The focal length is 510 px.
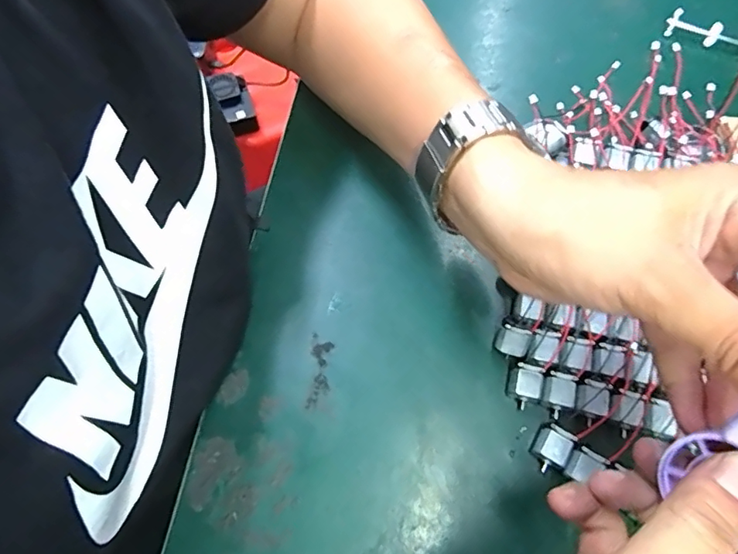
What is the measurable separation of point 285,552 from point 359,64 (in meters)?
0.284

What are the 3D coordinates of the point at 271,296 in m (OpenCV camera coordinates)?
(-0.065, 0.013, 0.343)

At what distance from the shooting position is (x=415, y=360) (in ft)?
1.072

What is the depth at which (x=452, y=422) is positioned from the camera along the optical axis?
1.030 feet

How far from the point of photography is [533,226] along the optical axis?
19.5cm

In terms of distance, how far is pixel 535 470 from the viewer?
11.85 inches

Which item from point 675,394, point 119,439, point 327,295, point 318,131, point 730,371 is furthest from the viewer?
point 318,131

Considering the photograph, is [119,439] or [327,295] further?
[327,295]

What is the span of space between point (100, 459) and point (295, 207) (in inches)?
7.94

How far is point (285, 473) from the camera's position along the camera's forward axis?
0.302 meters

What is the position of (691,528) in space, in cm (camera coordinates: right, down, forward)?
(10.3, 8.0, 16.3)

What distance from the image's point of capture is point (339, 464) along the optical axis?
304mm

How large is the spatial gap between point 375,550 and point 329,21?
31.4cm

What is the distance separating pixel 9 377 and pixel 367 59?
0.237 metres

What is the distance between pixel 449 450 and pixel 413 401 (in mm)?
36

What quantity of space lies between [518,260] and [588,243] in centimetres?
3.0

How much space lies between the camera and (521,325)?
0.312 meters

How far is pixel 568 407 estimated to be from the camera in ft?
0.996

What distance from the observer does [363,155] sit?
0.383 meters

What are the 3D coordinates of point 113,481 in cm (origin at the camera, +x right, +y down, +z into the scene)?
(-12.3, 9.9, 24.6)

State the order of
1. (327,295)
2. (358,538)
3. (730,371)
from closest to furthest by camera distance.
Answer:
1. (730,371)
2. (358,538)
3. (327,295)

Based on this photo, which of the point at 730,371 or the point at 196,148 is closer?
the point at 730,371

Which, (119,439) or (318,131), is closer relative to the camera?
(119,439)
